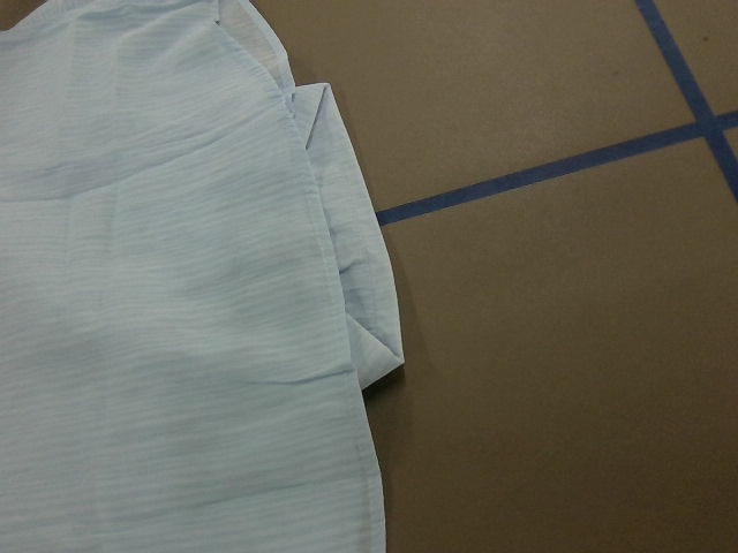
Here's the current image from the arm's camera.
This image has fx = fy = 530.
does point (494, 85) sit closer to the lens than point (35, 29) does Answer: yes
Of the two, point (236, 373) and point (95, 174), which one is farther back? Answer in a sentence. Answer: Point (95, 174) is more distant.
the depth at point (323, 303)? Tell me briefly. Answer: Somewhere near 308 mm.
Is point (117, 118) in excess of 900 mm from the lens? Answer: no
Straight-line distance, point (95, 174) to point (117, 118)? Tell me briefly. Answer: Roughly 49 mm in a straight line.
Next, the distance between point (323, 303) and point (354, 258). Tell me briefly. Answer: roughly 32 mm
